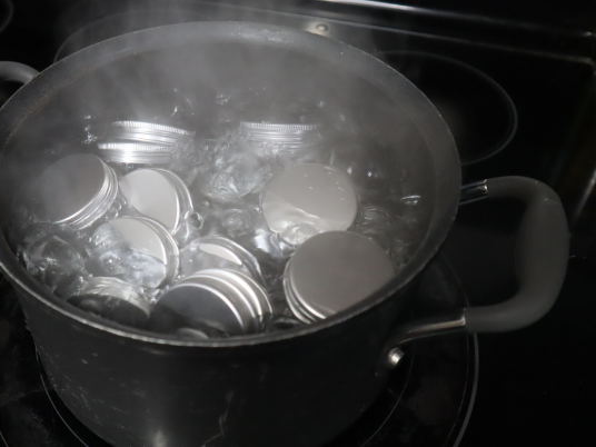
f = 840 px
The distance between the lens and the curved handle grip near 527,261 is 40.7 cm.
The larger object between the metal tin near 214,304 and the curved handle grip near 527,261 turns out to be the curved handle grip.
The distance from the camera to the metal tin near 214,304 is 41.0 cm.
